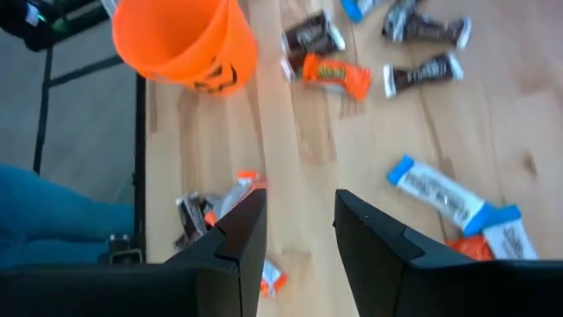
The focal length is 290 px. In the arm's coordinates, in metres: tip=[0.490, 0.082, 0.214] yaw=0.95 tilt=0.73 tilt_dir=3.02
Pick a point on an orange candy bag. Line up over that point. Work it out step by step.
Orange candy bag: pixel (325, 70)
Going straight down, the gripper lands at: (372, 224)
Offset right in the picture: about -0.034 m
Offset up in the picture: about 0.169 m
Picture right, in the arm's axes = (cos(yaw), sin(yaw)) = (cos(0.95), sin(0.95)) = (0.582, 0.813)
Picture up, in the arm's axes = (-sin(yaw), cos(yaw)) = (-0.813, 0.582)
Move = offset right * picture right + offset up * picture up = -0.034 * (0.582, 0.813) + 0.169 * (-0.813, 0.582) = (-0.157, 0.071) m
New position = tip + move = (0.490, 0.082) + (-0.157, 0.071) = (0.333, 0.153) m
Length of the move = sqrt((-0.157)^2 + 0.071^2) = 0.172 m
Already lined up (within 0.02 m)? 0.172 >= 0.02, so no
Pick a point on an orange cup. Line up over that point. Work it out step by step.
Orange cup: pixel (185, 40)
Going straight down, the gripper lands at: (372, 224)
Offset right in the picture: about -0.231 m
Offset up in the picture: about 0.256 m
Picture right, in the arm's axes = (cos(yaw), sin(yaw)) = (cos(0.95), sin(0.95)) = (0.582, 0.813)
Picture up, in the arm's axes = (-sin(yaw), cos(yaw)) = (-0.813, 0.582)
Move = offset right * picture right + offset up * picture up = -0.231 * (0.582, 0.813) + 0.256 * (-0.813, 0.582) = (-0.343, -0.039) m
New position = tip + move = (0.490, 0.082) + (-0.343, -0.039) = (0.147, 0.043) m
Length of the move = sqrt((-0.343)^2 + (-0.039)^2) = 0.345 m
Already lined up (within 0.02 m)? 0.345 >= 0.02, so no
